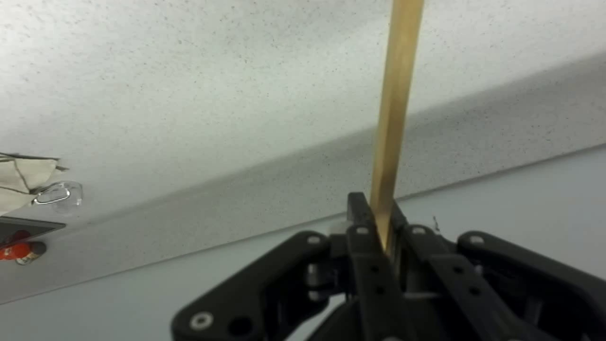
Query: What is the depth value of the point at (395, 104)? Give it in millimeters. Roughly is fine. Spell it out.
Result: One hundred twenty millimetres
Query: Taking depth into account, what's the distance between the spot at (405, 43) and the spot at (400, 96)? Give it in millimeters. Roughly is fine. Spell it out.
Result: Seventeen millimetres
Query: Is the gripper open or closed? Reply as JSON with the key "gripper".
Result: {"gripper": "closed"}
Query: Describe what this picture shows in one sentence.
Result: A black robot gripper holds a thin, light-brown wooden-looking stick over a pale speckled surface, with a few small items at the left edge.
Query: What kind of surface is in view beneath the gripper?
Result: It is a pale, speckled surface like a countertop.
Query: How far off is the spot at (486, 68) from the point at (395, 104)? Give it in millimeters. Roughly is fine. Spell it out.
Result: Three hundred thirty-two millimetres
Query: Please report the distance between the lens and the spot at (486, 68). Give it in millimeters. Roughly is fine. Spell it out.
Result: Three hundred eighty-nine millimetres
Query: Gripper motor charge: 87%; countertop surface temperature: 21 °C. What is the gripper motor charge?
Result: 87%
